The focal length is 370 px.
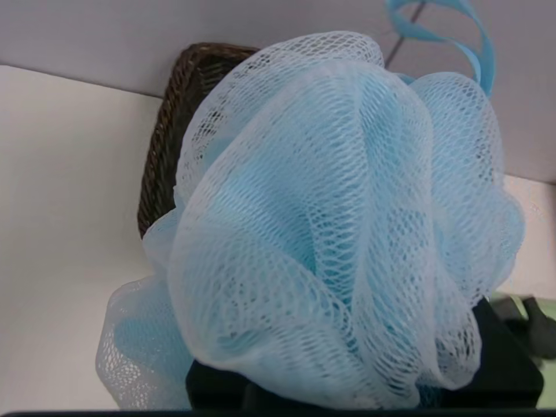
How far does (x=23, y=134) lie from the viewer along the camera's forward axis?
397 mm

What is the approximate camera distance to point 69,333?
0.339m

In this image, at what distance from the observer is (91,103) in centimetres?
42.1

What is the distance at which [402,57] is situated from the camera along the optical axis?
0.332m

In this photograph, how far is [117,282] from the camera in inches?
14.15

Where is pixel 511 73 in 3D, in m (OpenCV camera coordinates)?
(0.216, -0.125, 0.328)

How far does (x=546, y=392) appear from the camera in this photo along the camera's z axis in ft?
1.242

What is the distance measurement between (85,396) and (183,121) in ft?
0.816

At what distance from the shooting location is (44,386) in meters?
0.323

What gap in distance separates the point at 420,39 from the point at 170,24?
0.221m

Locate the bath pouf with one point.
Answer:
(335, 231)

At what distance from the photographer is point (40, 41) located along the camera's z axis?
1.251 ft

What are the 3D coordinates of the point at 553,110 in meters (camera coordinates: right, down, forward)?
(0.283, -0.101, 0.362)

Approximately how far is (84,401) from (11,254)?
0.148 metres

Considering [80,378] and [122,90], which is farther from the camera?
[122,90]

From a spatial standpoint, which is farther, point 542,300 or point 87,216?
point 542,300

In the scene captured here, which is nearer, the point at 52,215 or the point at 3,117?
the point at 52,215

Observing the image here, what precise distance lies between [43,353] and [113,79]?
0.280 meters
